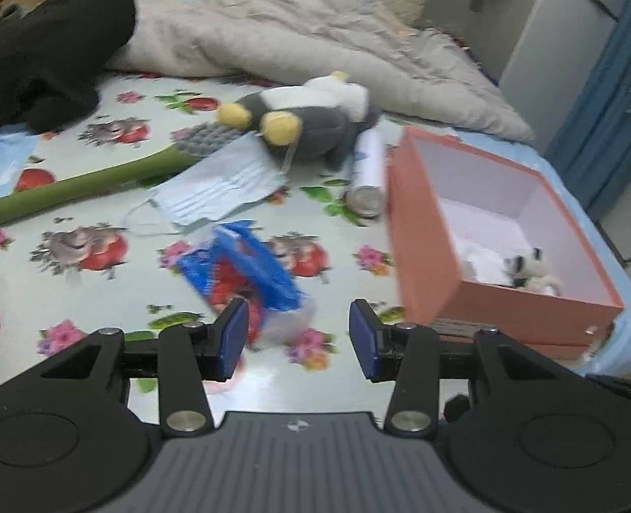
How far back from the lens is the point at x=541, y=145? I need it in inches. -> 88.8 in.
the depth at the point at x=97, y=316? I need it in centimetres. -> 34.1 cm.
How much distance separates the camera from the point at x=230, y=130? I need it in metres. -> 0.551 m.
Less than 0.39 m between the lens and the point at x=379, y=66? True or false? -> False.
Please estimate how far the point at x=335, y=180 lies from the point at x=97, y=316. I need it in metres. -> 0.425 m.
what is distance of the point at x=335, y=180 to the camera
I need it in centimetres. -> 62.4 cm.
